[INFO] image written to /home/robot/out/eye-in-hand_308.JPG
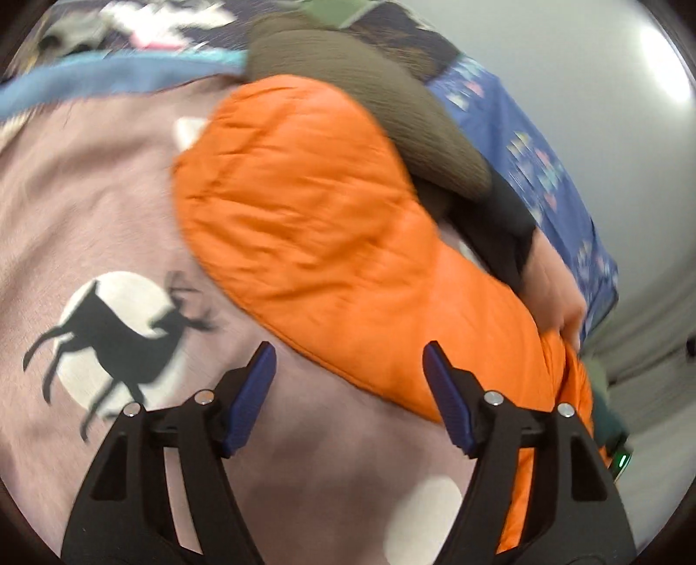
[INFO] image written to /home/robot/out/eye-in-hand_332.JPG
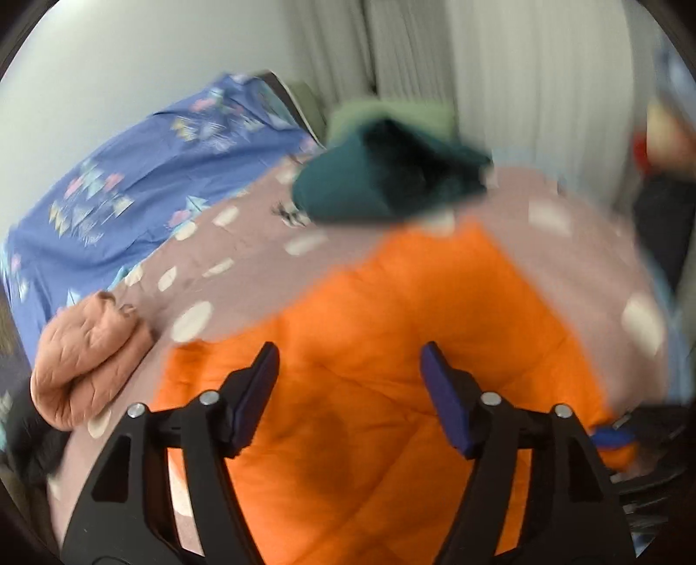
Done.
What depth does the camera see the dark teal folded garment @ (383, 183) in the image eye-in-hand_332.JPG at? ~30.7 centimetres
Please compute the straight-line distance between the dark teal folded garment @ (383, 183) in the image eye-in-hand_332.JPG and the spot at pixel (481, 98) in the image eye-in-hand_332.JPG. ~81.4 centimetres
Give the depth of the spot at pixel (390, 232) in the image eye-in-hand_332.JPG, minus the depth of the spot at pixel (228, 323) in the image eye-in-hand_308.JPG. 22.7 centimetres
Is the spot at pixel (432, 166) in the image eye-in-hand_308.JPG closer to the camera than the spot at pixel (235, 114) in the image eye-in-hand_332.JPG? yes
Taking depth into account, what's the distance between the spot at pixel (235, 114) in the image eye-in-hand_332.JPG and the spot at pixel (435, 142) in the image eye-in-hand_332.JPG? ~92.0 centimetres
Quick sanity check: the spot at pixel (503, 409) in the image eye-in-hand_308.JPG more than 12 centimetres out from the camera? no
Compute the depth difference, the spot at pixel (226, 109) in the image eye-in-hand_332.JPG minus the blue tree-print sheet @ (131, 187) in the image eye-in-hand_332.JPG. ~16.3 centimetres
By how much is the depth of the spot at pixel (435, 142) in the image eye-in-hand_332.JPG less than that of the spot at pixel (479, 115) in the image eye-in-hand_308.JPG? 51.0 centimetres
